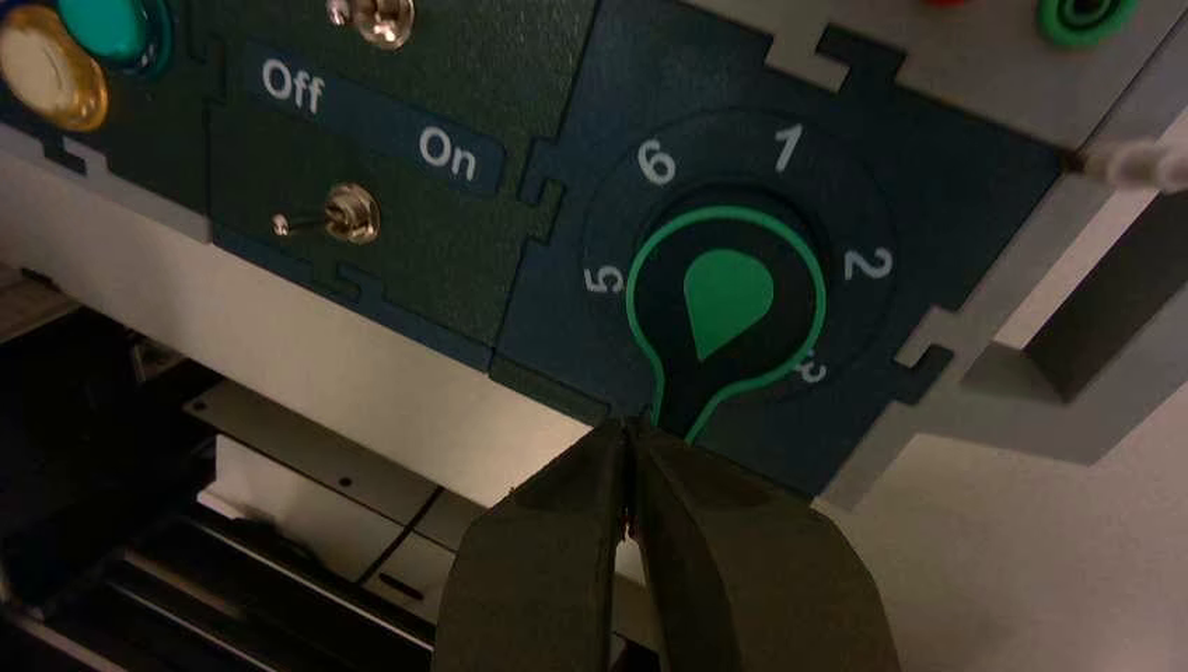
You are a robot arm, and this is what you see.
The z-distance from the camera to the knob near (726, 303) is 12 centimeters.
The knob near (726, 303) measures 4 centimeters across.
